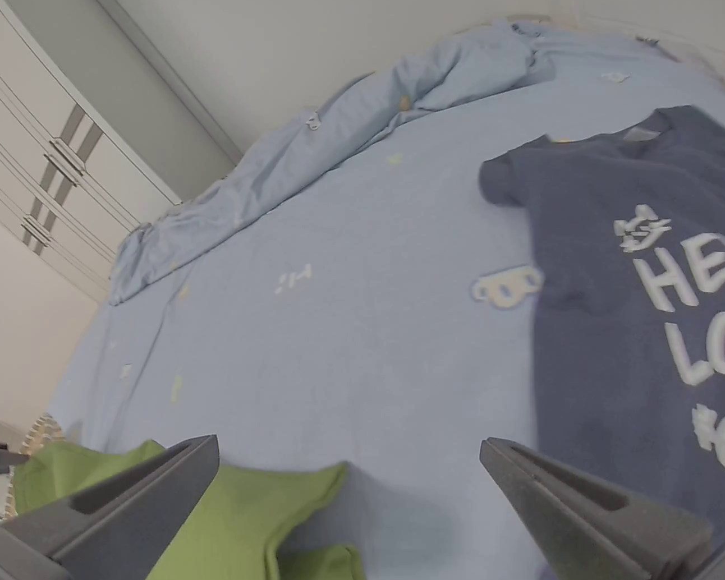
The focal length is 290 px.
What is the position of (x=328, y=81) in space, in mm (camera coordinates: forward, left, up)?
(1170, 144, 957)

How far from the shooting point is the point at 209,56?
1046 mm

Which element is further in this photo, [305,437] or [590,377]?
[305,437]

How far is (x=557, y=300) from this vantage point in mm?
153

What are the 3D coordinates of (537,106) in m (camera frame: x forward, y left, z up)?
(0.322, -0.236, 0.245)

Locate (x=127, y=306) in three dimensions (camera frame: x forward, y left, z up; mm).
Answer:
(677, 664, -42)

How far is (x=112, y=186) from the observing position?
1021mm

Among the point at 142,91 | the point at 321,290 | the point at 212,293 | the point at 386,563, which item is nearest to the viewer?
the point at 386,563

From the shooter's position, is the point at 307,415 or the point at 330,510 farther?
the point at 307,415

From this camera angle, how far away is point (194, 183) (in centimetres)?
118.3

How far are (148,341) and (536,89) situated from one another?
756 millimetres

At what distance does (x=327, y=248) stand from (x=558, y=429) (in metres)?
0.279

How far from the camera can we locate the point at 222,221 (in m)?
0.556

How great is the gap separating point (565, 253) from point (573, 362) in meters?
0.068

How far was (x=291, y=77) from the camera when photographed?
1.152 meters

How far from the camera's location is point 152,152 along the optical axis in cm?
99.4

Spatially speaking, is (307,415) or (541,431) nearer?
(541,431)

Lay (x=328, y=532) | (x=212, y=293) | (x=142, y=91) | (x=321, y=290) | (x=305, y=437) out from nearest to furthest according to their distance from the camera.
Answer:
1. (x=328, y=532)
2. (x=305, y=437)
3. (x=321, y=290)
4. (x=212, y=293)
5. (x=142, y=91)

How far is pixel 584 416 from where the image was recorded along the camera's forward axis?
4.48 inches

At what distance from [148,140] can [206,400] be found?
1.286 m

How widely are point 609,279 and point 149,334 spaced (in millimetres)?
627

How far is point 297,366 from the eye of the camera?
239 millimetres

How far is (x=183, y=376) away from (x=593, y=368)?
0.395 metres
